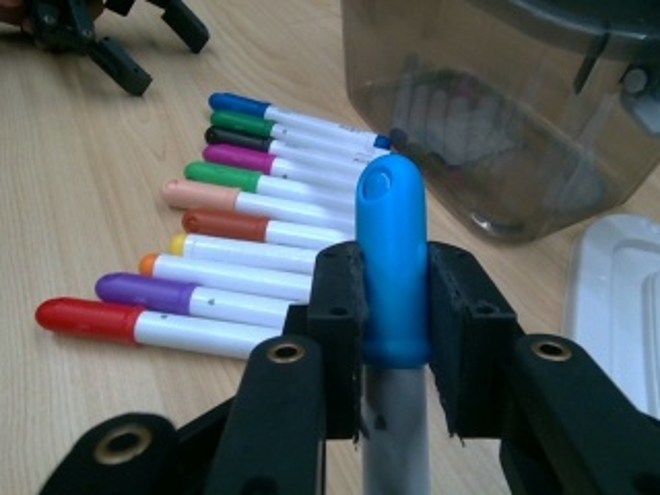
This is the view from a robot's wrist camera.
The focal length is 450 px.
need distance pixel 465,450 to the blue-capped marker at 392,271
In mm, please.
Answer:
approx 118 millimeters
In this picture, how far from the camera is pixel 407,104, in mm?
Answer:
About 269 millimeters.
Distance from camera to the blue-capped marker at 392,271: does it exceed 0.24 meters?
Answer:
no
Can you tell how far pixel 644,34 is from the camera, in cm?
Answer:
Pixel 644,34 sits about 14.1 centimeters away.
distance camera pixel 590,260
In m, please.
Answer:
0.234 meters, roughly.
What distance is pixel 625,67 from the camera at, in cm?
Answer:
It's about 15.4 centimeters away.
